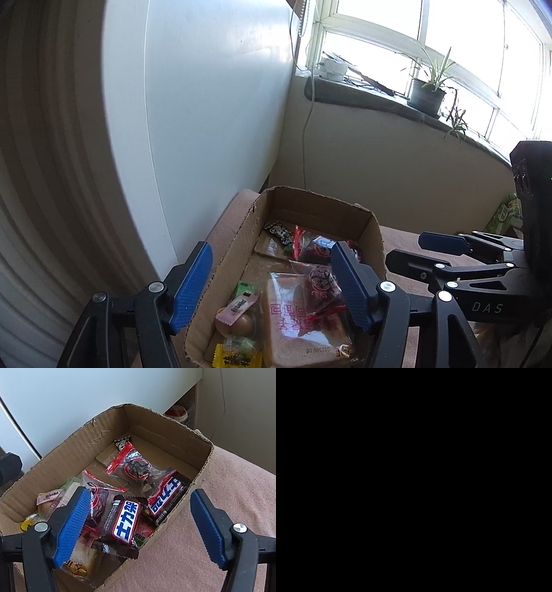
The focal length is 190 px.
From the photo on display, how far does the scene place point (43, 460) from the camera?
22.8 cm

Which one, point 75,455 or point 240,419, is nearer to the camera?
point 75,455

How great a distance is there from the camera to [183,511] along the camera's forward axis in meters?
0.229

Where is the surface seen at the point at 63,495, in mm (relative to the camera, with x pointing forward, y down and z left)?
(217, 23, 92)

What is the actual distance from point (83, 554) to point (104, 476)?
126 millimetres

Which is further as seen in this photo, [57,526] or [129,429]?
[129,429]

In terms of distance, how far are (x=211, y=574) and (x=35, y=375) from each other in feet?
1.120

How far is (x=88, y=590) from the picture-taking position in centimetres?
18.6

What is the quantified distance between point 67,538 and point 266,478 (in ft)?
0.868

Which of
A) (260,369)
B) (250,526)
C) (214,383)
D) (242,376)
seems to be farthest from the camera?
(214,383)

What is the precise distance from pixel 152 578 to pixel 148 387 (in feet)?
1.311

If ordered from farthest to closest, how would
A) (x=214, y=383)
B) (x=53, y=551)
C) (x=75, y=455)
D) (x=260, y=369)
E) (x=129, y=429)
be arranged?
(x=214, y=383) → (x=260, y=369) → (x=129, y=429) → (x=75, y=455) → (x=53, y=551)

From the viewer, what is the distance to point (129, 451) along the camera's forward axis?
24.6 cm

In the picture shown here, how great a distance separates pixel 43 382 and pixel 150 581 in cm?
29.9

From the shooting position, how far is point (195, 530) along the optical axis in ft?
0.697

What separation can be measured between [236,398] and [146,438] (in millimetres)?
468

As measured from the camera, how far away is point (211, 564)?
0.187 metres

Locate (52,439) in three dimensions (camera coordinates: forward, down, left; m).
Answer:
(0.289, -0.064, 0.147)

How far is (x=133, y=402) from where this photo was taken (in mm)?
395

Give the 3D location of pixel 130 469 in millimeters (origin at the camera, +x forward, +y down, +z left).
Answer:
(229, -13, 9)

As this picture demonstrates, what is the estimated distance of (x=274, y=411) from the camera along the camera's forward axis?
0.463 meters

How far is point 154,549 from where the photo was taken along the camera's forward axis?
0.688 ft
